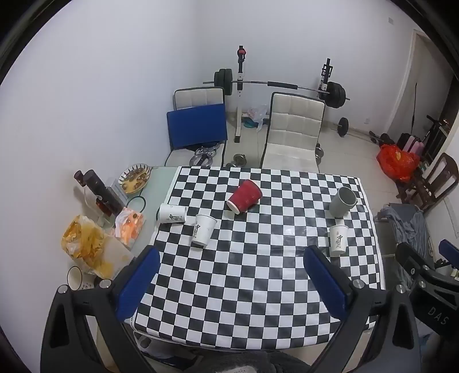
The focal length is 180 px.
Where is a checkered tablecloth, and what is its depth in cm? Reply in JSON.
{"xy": [244, 275], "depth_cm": 50.6}
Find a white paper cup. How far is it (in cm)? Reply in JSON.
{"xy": [203, 229], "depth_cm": 54.2}
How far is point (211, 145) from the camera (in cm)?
134.0
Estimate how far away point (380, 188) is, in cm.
157.4
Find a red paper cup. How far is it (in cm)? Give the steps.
Pixel: (244, 196)
Edges: (232, 211), (256, 185)
Apparent size = sqrt((256 - 232)^2 + (211 - 185)^2) = 35 px
Physical size ≈ 12.2 cm
Depth = focal length * physical size / apparent size = 180 * 12.2 / 35 = 62.7 cm
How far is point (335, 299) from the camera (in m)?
0.068
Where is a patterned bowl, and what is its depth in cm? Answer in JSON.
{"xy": [135, 178], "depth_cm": 74.2}
